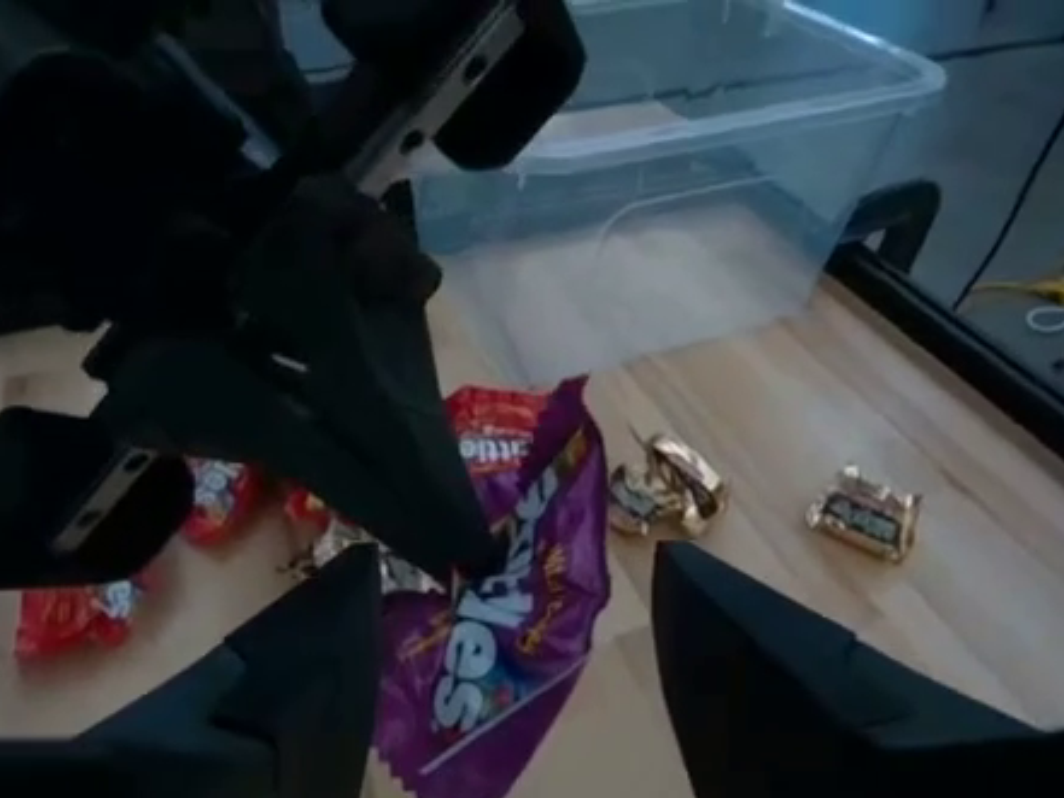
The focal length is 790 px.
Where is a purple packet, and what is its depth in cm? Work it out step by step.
Pixel: (483, 649)
Edge pixels: (394, 771), (604, 471)
Apparent span = √((604 − 394)² + (771 − 471)²) = 366 px
Physical span ≈ 6.4 cm
Distance = focal length × physical span ÷ apparent span = 790 × 6.4 ÷ 366 = 13.8 cm
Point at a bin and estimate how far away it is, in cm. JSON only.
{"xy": [628, 249], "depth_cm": 39.4}
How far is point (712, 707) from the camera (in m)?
0.09
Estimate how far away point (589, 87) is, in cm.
51.0
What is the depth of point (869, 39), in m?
0.42
